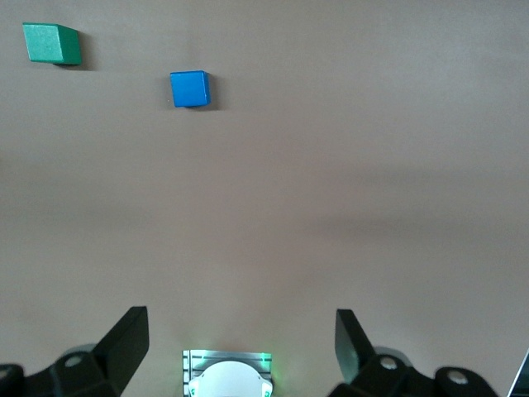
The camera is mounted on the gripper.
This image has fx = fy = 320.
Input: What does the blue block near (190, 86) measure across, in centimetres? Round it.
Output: I'd say 5 centimetres.
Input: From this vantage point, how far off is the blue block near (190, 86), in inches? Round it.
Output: The depth is 19 inches.
